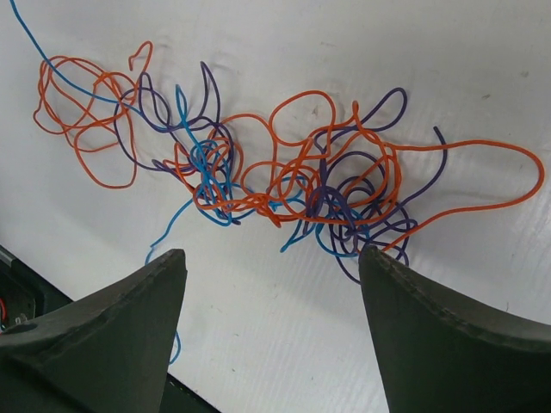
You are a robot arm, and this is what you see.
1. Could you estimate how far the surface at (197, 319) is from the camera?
28.5 cm
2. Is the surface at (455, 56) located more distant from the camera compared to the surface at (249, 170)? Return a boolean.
false
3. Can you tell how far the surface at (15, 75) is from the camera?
35.2 cm
